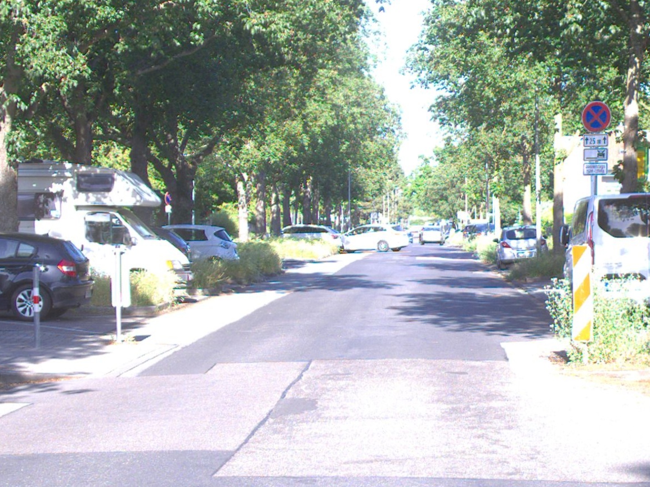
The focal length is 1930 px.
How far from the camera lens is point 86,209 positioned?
1498 inches

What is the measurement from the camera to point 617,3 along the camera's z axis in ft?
116

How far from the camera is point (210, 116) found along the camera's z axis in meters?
55.7

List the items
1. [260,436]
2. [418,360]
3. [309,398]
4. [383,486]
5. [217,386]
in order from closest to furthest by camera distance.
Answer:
[383,486]
[260,436]
[309,398]
[217,386]
[418,360]

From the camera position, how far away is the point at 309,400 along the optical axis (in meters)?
17.1

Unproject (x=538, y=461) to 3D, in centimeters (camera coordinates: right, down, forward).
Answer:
(141, 144, 1268)

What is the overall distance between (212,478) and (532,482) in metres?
1.95

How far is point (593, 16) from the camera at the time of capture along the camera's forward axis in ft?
115

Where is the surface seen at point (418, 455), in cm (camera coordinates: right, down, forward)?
(63, 142, 1295)

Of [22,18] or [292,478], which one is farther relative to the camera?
[22,18]

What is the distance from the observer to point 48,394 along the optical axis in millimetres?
18371

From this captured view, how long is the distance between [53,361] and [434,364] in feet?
14.1

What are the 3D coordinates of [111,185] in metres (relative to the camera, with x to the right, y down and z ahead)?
(-4.40, -1.20, 39.92)

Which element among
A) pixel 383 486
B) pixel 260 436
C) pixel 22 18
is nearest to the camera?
pixel 383 486

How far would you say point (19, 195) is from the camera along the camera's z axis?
36.2m

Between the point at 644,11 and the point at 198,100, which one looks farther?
the point at 198,100

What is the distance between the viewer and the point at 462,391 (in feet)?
58.3

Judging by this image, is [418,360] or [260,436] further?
[418,360]

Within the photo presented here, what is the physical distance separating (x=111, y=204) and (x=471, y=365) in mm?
18303

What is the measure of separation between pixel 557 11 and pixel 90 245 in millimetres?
11329

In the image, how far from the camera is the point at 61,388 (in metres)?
19.1

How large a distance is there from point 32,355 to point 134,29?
46.4ft

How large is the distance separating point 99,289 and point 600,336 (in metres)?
13.3
